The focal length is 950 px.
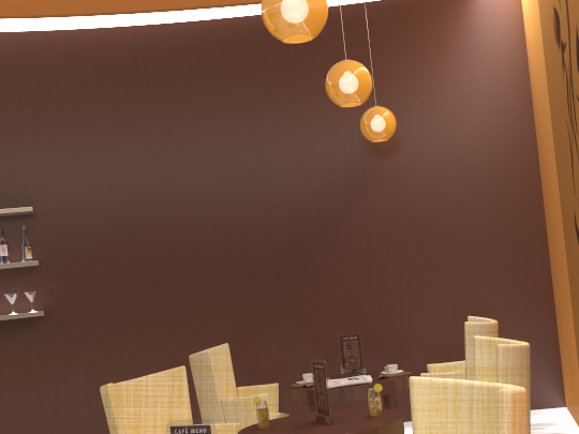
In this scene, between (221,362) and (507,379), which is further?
(221,362)

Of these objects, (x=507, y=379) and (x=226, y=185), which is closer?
(x=507, y=379)

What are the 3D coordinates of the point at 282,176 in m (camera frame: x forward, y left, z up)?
(8.42, 0.06, 0.36)

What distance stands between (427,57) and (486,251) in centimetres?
177

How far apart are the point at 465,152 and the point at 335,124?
117 centimetres

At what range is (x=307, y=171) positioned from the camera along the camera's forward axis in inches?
331

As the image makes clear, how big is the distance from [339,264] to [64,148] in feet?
8.40

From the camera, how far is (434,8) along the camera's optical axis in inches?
328

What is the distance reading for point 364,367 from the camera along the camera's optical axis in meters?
6.82

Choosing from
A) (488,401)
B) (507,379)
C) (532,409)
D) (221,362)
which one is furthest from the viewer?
(532,409)

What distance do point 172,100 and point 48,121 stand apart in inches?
41.6

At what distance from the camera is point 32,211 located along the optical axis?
8.08 metres

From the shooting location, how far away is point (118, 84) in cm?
846

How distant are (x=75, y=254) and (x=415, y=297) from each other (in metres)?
2.95

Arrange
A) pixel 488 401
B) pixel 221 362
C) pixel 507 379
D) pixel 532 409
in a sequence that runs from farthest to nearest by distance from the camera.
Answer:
1. pixel 532 409
2. pixel 221 362
3. pixel 507 379
4. pixel 488 401

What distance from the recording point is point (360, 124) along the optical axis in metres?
7.77

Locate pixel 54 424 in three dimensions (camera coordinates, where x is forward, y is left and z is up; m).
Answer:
(8.14, 1.99, -1.77)

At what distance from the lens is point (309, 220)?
8.38 metres

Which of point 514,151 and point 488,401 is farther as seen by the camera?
point 514,151

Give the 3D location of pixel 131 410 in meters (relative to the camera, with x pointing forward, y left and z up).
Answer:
(5.29, 0.87, -1.08)

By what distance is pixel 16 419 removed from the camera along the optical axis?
807cm

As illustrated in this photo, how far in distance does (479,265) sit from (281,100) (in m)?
2.26

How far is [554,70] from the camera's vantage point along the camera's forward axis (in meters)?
6.03
